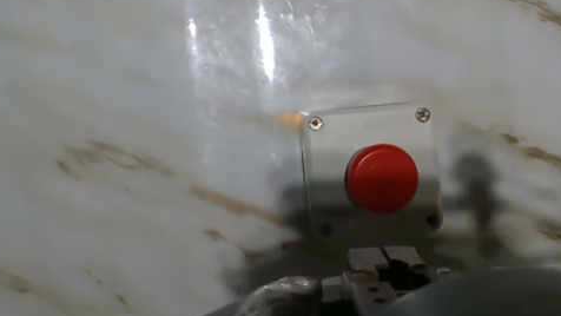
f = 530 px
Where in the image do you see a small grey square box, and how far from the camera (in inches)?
[325, 173], 11.4 inches
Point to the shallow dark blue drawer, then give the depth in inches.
Shallow dark blue drawer not visible
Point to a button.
[382, 177]
